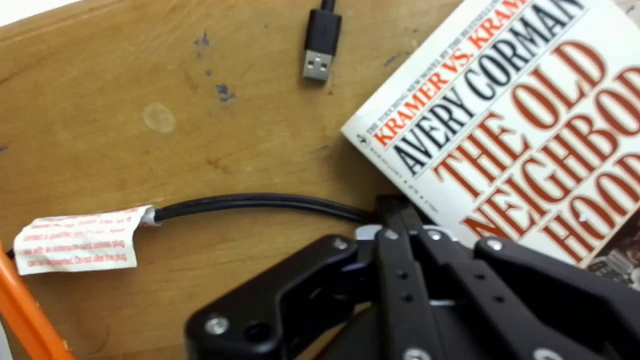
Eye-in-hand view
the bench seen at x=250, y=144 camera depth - 0.183 meters.
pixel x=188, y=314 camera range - 0.201 meters.
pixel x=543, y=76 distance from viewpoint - 0.149 meters.
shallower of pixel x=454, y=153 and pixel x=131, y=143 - Pixel x=454, y=153.
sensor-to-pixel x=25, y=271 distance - 0.181 meters.
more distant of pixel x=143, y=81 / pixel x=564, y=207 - Pixel x=143, y=81.
